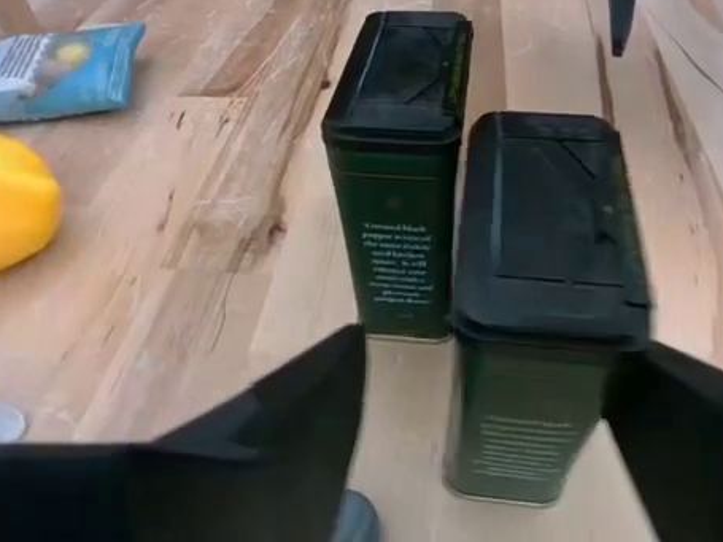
Side to side, the width of the black lid seen at (549,269) is about 3.0 cm.
